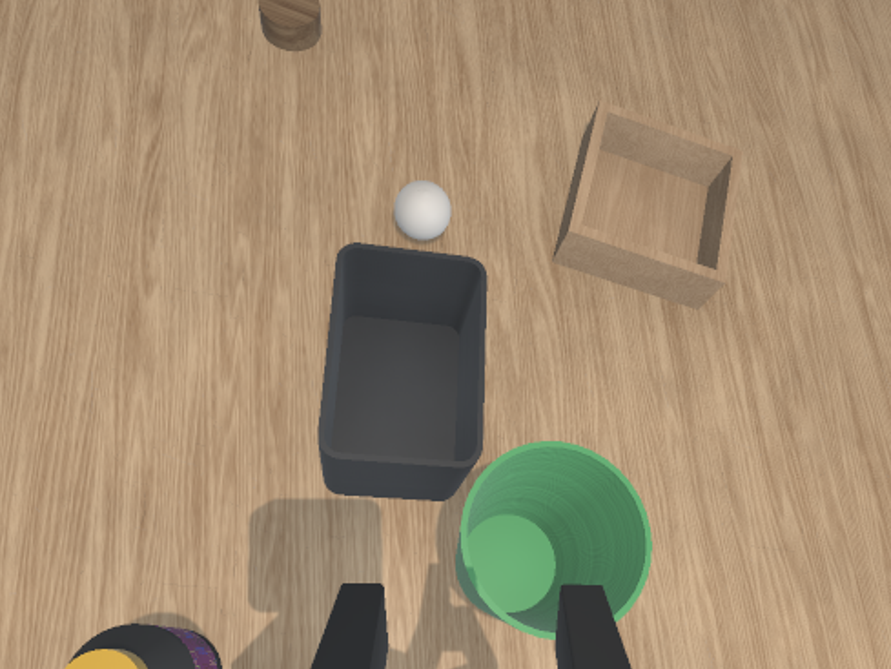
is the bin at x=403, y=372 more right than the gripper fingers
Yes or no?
no
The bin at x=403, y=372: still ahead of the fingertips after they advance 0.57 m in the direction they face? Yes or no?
no
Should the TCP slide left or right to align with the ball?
left
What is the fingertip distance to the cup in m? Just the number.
0.271
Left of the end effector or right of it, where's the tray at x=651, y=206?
right
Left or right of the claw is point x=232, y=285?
left
